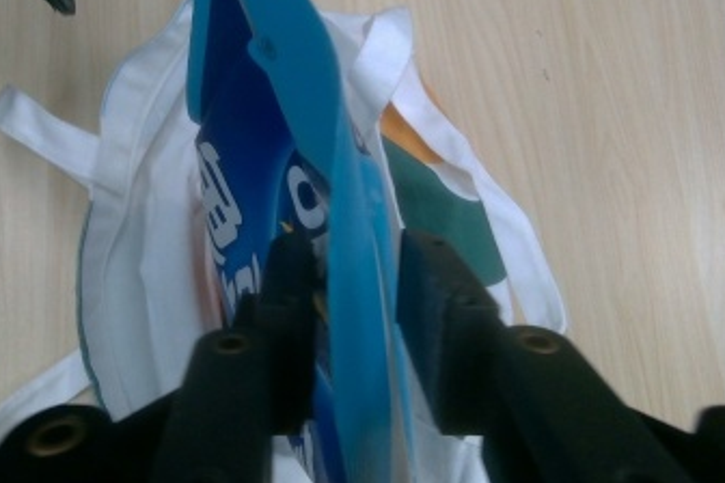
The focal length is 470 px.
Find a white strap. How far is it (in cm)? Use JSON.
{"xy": [55, 139], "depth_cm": 23.6}
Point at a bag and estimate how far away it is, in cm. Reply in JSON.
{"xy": [149, 244], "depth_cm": 25.6}
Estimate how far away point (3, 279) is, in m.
0.29
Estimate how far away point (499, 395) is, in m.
0.07
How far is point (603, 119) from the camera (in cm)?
33.4
